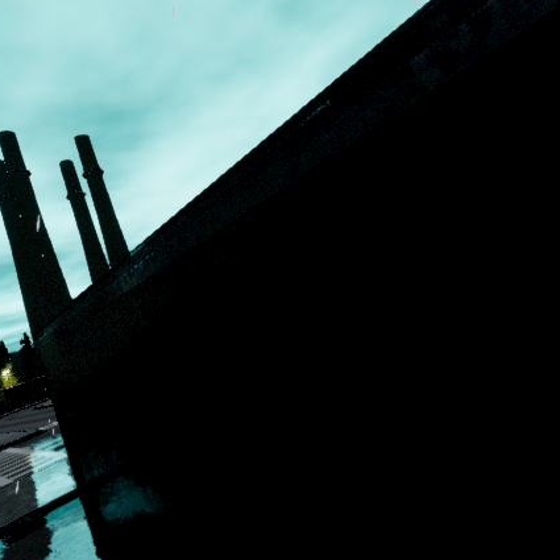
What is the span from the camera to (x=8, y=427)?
4398 centimetres

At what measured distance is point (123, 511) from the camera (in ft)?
13.1

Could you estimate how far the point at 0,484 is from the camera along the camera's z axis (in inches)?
612

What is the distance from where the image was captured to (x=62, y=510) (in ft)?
35.2

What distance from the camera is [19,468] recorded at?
17662 millimetres

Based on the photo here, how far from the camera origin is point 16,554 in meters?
8.73

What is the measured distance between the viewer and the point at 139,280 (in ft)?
9.19

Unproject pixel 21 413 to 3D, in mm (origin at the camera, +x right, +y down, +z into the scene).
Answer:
(-43692, 22523, 66277)

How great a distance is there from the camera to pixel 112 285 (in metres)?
3.11

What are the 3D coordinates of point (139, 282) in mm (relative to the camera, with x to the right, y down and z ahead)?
(-984, 23, 2809)

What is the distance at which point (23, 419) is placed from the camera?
4910 cm
